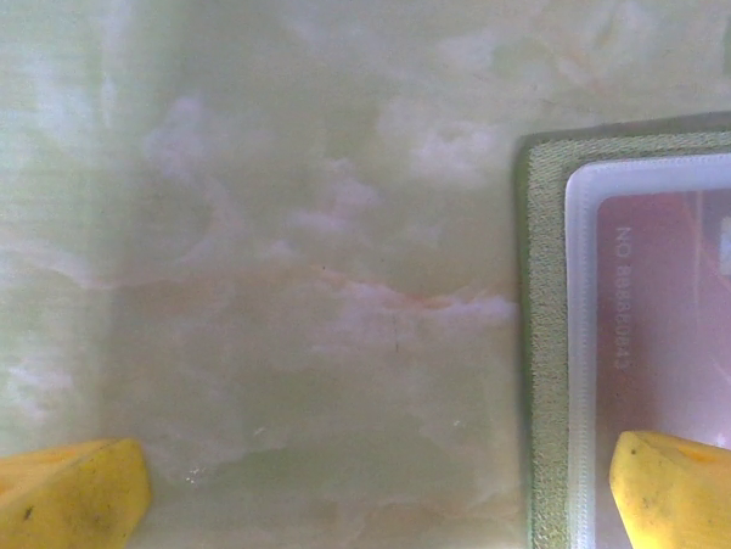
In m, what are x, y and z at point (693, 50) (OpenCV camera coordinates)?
(0.063, -0.043, 0.091)

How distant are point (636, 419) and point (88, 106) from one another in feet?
0.400

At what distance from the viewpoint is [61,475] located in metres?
0.075

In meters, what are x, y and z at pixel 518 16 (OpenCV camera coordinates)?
(0.028, -0.048, 0.087)

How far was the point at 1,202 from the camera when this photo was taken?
0.084 meters

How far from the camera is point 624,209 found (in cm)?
9.3

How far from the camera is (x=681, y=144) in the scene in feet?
0.303

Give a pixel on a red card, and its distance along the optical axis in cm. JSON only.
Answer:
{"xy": [676, 301], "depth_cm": 9.6}

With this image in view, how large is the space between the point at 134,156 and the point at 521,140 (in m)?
0.071

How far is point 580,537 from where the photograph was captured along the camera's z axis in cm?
10.1

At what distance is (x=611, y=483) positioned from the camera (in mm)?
97

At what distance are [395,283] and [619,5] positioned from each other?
0.067 metres

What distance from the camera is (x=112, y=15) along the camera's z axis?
0.082 metres

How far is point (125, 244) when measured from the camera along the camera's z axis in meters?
0.087
